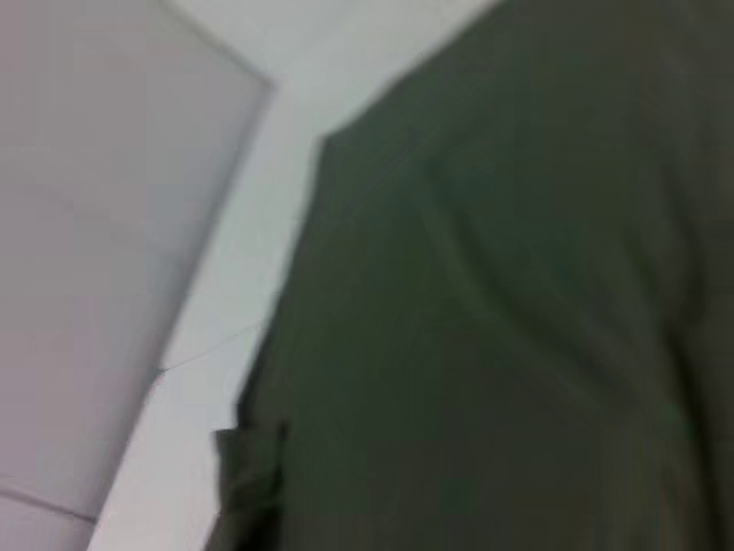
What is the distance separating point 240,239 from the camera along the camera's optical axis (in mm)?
981

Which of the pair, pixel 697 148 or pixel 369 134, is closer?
pixel 697 148

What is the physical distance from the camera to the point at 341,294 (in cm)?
65.0

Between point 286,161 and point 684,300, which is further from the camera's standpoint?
point 286,161

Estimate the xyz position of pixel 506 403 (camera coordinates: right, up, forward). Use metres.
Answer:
(0.077, -0.073, 0.406)

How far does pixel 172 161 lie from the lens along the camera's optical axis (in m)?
1.12

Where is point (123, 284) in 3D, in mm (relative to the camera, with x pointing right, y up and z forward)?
(-365, -10, 1019)

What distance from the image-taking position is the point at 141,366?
1007mm

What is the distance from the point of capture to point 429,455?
43.9 cm

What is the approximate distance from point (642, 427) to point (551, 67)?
33.5 cm

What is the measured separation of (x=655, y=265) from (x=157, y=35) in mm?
1005

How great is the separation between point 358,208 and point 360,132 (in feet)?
0.47

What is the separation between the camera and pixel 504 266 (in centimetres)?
47.4

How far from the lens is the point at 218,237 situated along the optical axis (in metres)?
1.07

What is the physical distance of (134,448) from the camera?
2.955 ft

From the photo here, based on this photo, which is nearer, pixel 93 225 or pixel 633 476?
pixel 633 476

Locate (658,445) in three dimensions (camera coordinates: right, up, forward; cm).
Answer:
(12.8, -7.6, 31.6)

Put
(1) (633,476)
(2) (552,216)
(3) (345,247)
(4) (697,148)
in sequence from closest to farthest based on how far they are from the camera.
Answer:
1. (1) (633,476)
2. (4) (697,148)
3. (2) (552,216)
4. (3) (345,247)

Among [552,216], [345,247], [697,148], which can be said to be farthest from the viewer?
[345,247]

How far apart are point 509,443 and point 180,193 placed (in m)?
0.85

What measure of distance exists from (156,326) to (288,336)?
41.5 centimetres

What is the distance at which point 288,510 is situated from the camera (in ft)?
1.77

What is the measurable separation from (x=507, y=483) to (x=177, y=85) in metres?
0.97
